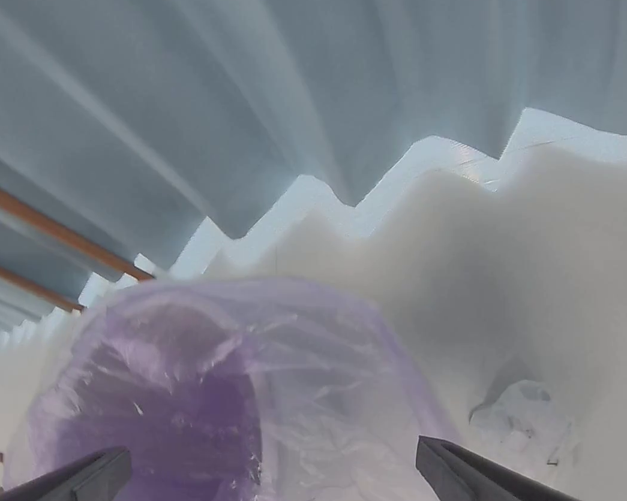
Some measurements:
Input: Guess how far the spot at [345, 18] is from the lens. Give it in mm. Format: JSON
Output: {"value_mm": 323}
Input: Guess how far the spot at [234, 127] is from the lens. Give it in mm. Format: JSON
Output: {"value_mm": 434}
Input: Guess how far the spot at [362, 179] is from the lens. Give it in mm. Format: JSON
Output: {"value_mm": 457}
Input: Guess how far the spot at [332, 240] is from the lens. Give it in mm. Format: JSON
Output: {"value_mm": 487}
